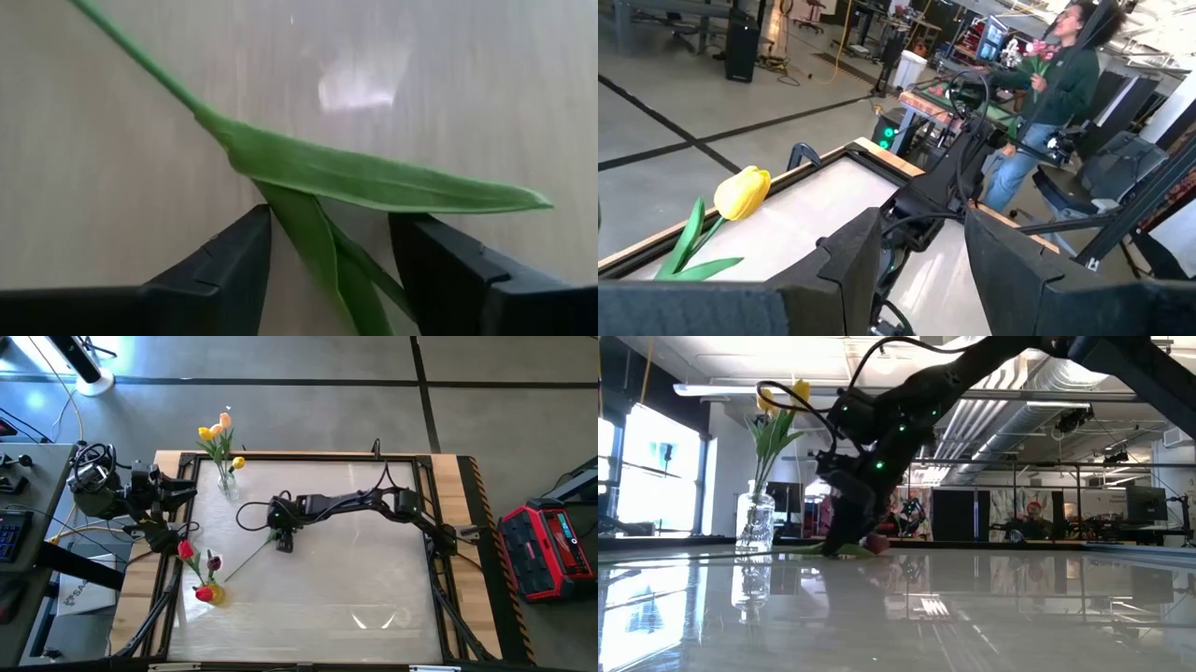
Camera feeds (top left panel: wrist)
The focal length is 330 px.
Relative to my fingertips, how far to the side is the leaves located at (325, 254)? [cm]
left by 0.5 cm
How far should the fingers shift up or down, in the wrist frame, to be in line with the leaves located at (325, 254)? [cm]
down by 0.3 cm
